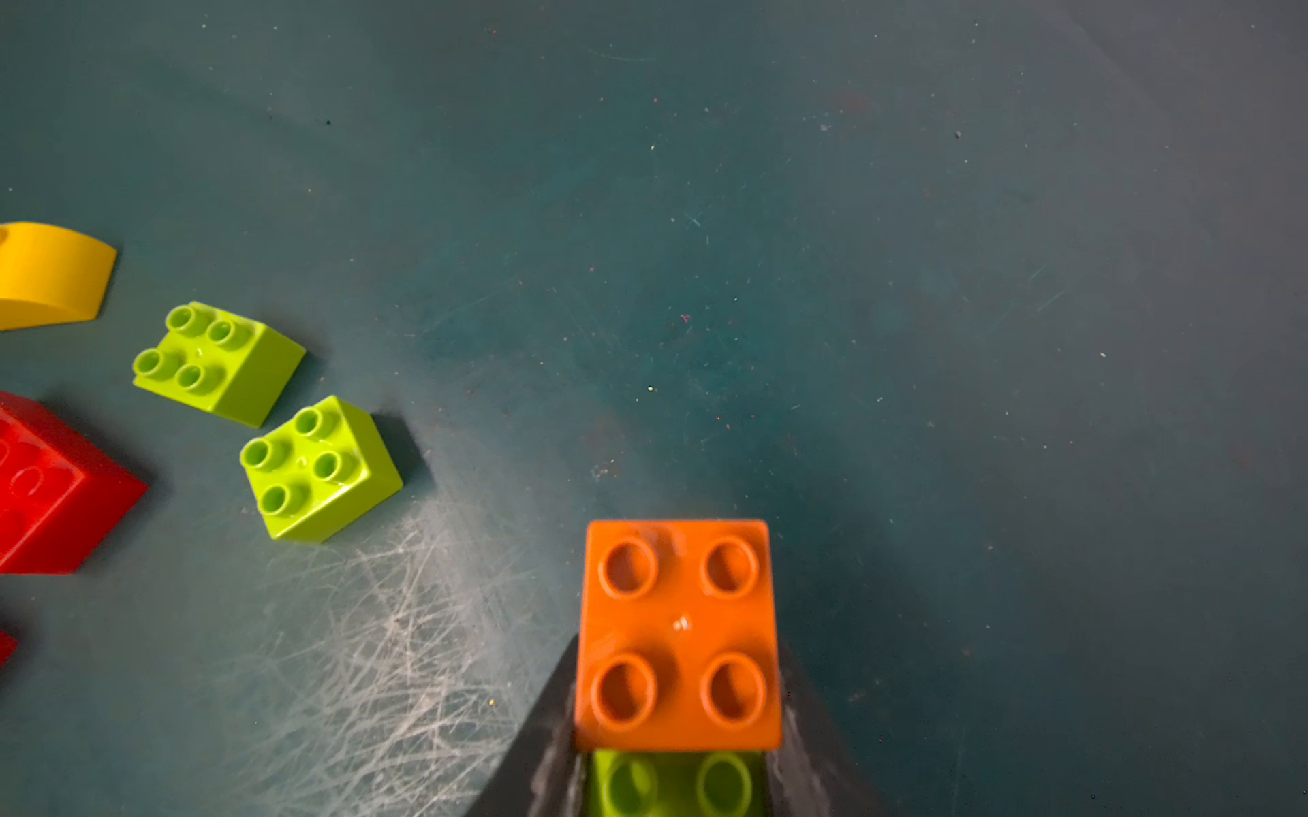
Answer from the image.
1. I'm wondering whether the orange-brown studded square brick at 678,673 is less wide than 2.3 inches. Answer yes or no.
Yes
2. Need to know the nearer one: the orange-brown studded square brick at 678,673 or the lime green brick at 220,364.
The orange-brown studded square brick, it seems.
